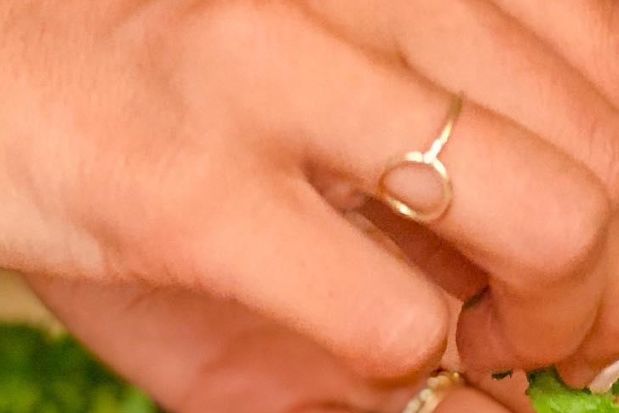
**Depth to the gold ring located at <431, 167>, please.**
30.2 cm

